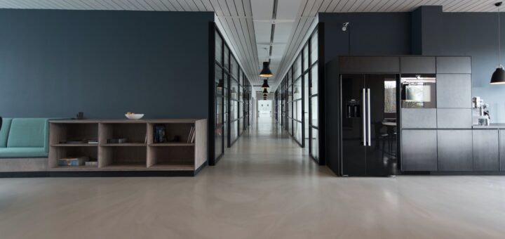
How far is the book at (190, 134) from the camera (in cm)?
525.8
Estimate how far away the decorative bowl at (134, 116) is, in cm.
524.2
